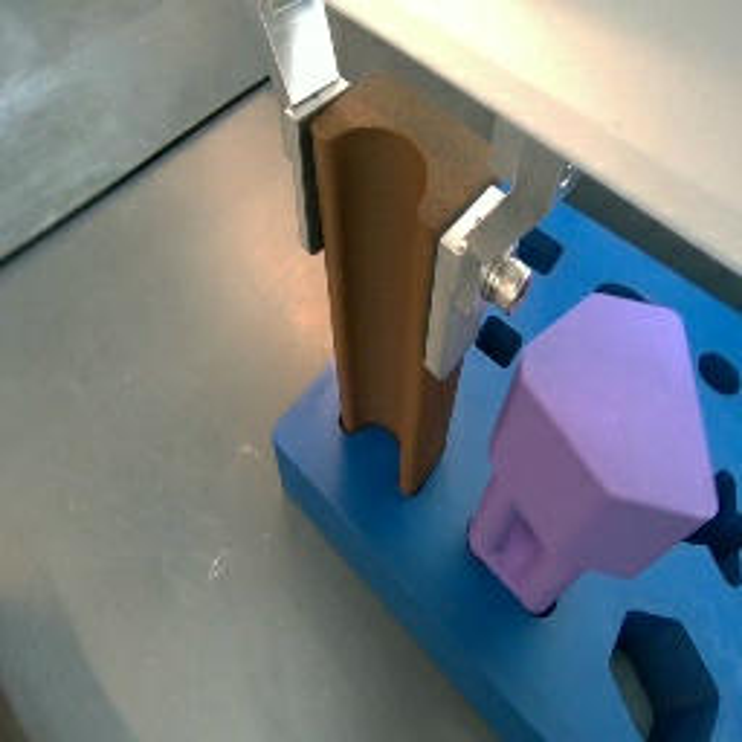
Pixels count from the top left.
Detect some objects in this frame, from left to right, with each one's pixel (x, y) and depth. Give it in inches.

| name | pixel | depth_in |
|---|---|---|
| purple plastic block | [598, 450] | 4.6 |
| blue board with holes | [659, 656] | 8.3 |

